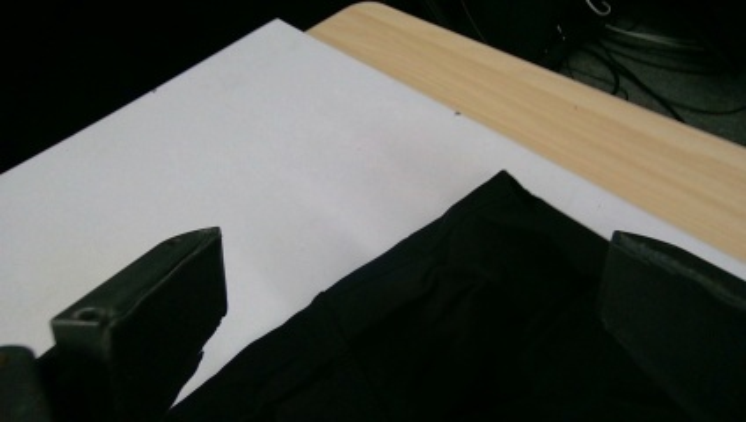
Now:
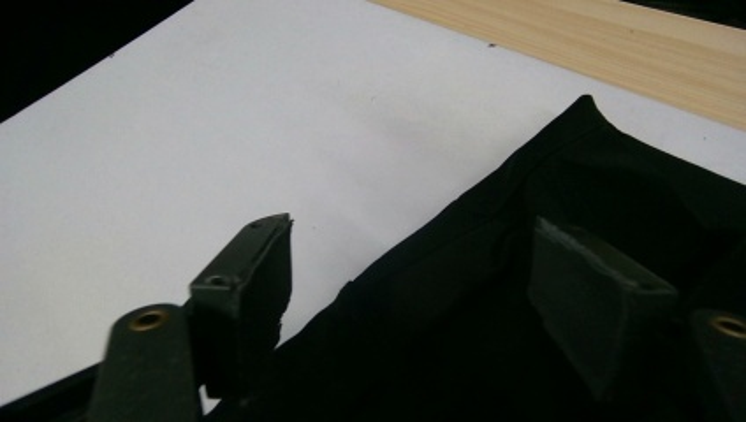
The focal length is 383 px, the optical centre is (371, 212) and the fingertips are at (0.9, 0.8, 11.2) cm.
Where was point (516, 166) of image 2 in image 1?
[448, 218]
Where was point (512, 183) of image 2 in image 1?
[443, 231]
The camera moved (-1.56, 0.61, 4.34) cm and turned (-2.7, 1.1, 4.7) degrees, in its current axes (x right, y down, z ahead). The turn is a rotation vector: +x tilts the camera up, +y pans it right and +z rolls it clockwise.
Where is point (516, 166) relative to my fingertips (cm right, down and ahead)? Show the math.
Match in image 1: (448, 218)
Lens distortion: small
Corrected for the turn = (448, 218) rotated by (2.7, -1.1, -4.7) degrees = (440, 194)
Shift in x = 440 - 516 = -76 px
Pixels from centre = 440 - 371 = 69 px
Depth = (focal length × move right - pixels from centre × move ahead) / shift = (383 × (-1.56) - 69 × 4.34) / (-76) = (-597.48 - 299.46) / (-76) = -896.94 / (-76) = 11.8 cm
Right of the camera = (x - centre x) × depth / focal length = (516 - 371) × 11.8 / 383 = 4.5 cm
Down from the camera = (y - centre y) × depth / focal length = (166 - 212) × 11.8 / 383 = -1.4 cm
Offset = (right, down, depth) - fingertips = (4.5, -1.4, 11.8) - (0.9, 0.8, 11.2) = (3.6, -2.2, 0.6) cm
Would closing now pinch that exact spot? no
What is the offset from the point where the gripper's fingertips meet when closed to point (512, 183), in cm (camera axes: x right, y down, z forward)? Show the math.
Match in image 1: (443, 231)
Lens distortion: small
Corrected for the turn = (443, 231) rotated by (2.7, -1.1, -4.7) degrees = (436, 207)
Shift in x = 436 - 512 = -76 px
Pixels from centre = 436 - 371 = 65 px
Depth = (focal length × move right - pixels from centre × move ahead) / shift = (383 × (-1.56) - 65 × 4.34) / (-76) = (-597.48 - 282.1) / (-76) = -879.58 / (-76) = 11.6 cm
Right of the camera = (x - centre x) × depth / focal length = (512 - 371) × 11.6 / 383 = 4.3 cm
Down from the camera = (y - centre y) × depth / focal length = (183 - 212) × 11.6 / 383 = -0.9 cm
Offset = (right, down, depth) - fingertips = (4.3, -0.9, 11.6) - (0.9, 0.8, 11.2) = (3.4, -1.7, 0.4) cm
Would closing now pinch that exact spot? maybe
